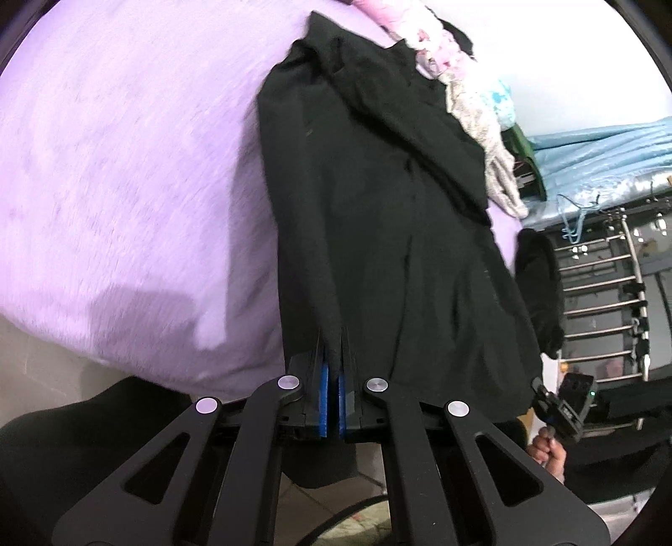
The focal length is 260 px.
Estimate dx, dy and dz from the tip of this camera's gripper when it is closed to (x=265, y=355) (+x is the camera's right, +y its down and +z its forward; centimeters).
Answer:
(-5.2, 3.0, 6.6)

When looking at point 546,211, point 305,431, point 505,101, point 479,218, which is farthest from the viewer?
point 546,211

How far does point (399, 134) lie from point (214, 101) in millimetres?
266

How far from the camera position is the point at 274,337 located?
0.203 m

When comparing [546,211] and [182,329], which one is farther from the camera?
[546,211]

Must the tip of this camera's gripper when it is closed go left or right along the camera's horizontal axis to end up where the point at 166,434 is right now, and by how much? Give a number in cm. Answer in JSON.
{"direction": "left", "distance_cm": 4.5}

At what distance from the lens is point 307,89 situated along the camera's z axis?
253mm

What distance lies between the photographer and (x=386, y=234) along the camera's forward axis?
280 millimetres

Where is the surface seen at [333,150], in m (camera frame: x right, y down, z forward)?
(0.002, -0.138, 0.269)

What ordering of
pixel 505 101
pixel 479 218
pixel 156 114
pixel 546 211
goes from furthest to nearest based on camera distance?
pixel 546 211 > pixel 505 101 > pixel 479 218 > pixel 156 114

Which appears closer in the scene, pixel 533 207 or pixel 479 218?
pixel 479 218

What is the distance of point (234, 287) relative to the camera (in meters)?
0.191

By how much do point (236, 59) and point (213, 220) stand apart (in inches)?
8.38

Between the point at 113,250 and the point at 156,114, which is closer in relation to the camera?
the point at 113,250

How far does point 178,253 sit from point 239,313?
6.5 centimetres

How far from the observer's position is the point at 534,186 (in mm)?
1038

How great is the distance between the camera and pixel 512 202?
28.26 inches

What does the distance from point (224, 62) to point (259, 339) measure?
29.9 cm

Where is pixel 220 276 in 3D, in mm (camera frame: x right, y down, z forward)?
(-84, 2, 185)

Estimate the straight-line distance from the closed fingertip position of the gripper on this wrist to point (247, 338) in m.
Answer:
0.089

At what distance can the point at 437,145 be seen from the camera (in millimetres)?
423

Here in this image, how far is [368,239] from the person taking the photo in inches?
10.44

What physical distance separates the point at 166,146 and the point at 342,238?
7.28 inches

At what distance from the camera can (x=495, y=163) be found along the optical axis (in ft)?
2.145

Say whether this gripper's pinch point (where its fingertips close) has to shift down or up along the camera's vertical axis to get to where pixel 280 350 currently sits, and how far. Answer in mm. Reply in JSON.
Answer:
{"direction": "down", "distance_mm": 28}

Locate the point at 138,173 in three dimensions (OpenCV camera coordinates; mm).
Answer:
(-151, -79, 150)

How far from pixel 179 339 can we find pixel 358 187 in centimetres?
23.1
